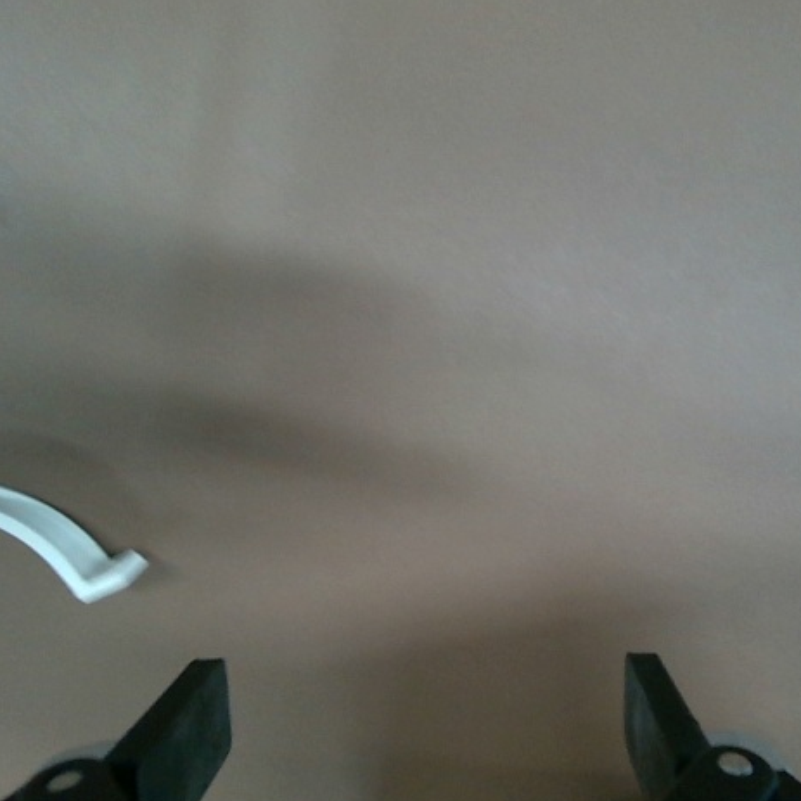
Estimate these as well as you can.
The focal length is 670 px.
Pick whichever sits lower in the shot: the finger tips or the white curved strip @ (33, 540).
The finger tips.
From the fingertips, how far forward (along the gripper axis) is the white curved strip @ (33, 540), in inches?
6.3 in.
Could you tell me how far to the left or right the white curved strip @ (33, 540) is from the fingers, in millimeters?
205 mm to the left.
